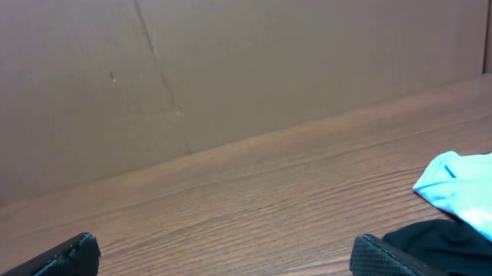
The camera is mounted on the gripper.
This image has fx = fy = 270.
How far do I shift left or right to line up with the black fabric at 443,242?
Looks like 20.9 cm right.
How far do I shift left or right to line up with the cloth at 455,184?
Looks like 25.5 cm right.
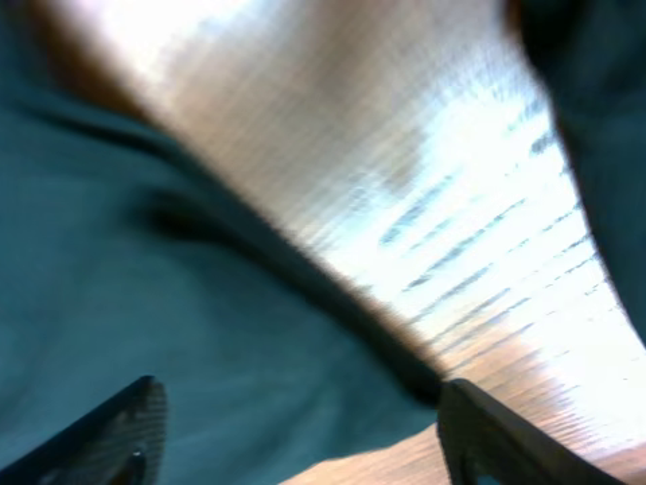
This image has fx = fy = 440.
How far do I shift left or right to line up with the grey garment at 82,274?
Looks like 7.0 cm left.
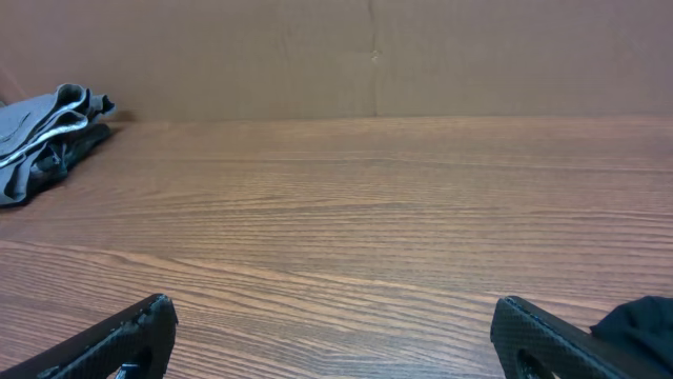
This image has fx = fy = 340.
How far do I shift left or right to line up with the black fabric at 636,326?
Looks like 21.0 cm right.
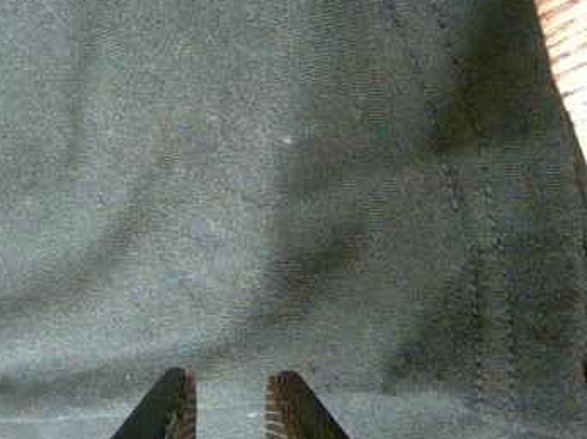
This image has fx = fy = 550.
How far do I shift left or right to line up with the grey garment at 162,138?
Looks like 1.6 cm left.
